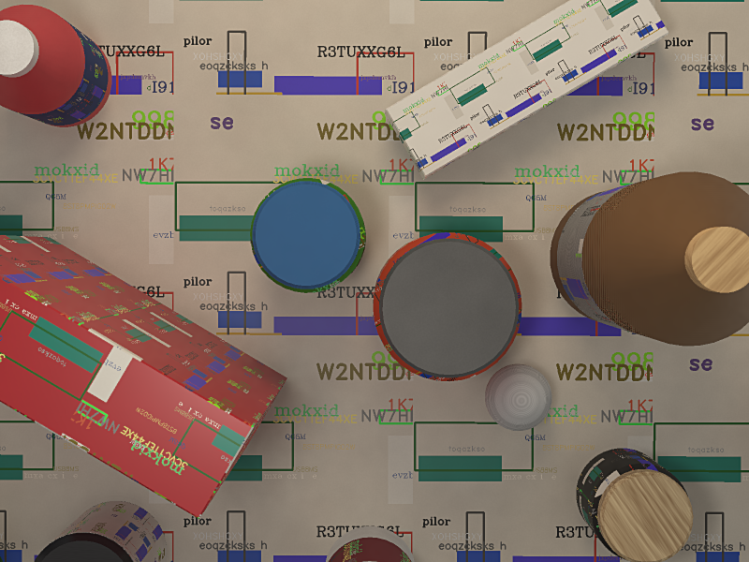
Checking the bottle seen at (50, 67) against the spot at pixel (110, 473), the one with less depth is the bottle seen at (50, 67).
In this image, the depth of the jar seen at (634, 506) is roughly 91.5 centimeters.
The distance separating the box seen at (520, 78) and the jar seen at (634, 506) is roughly 27.4 centimeters.
